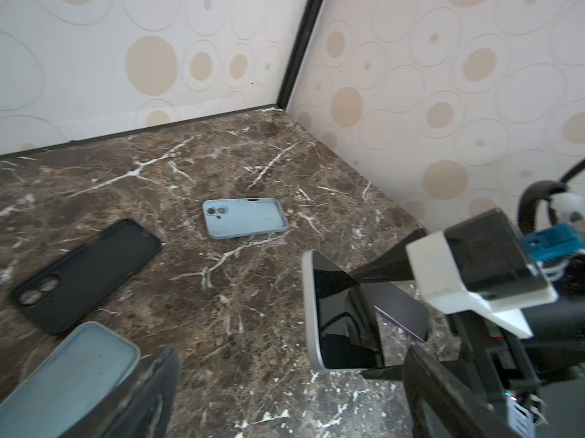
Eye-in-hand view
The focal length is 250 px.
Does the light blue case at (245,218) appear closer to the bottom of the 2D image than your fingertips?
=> No.
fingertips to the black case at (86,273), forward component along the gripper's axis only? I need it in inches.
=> Close to 7.3 inches.
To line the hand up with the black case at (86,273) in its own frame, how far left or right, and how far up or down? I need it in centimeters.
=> It's 25.0 centimeters left and 10.7 centimeters down.
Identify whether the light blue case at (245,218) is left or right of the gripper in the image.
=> Pretty sure it's left.
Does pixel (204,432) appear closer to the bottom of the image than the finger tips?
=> Yes.
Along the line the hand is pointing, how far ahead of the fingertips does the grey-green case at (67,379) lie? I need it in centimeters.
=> 9.3 centimeters from the fingertips.
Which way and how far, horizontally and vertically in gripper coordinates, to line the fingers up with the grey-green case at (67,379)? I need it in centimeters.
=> Shift 22.0 centimeters left and 15.7 centimeters down.
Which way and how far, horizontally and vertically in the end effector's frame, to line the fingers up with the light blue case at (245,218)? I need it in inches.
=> You'd move 3.0 inches left and 4.5 inches down.
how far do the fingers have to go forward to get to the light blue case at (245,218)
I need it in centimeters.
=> Still 34.3 centimeters.
